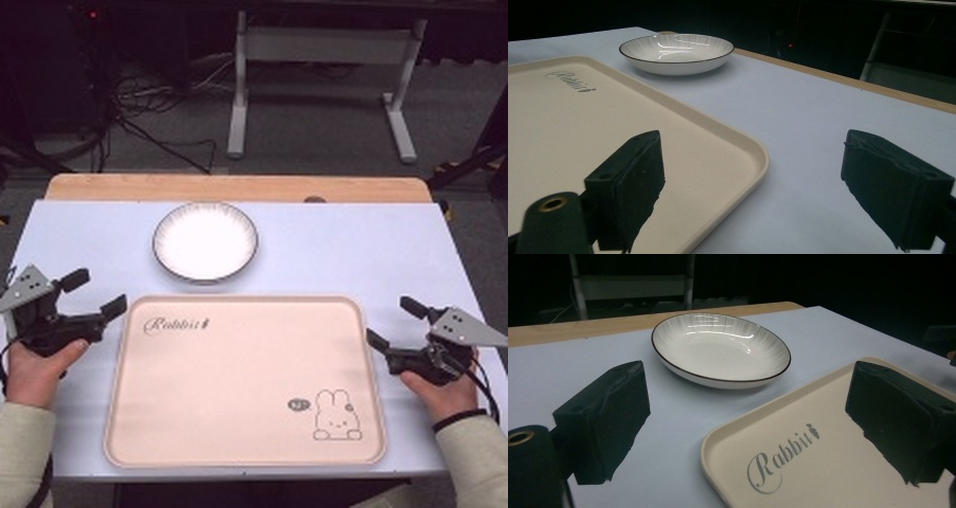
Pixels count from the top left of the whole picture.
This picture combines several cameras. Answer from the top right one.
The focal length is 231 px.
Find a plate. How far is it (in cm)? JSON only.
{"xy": [676, 51], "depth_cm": 43.9}
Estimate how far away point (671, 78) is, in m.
0.333
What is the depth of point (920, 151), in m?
0.215
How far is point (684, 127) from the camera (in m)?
0.228
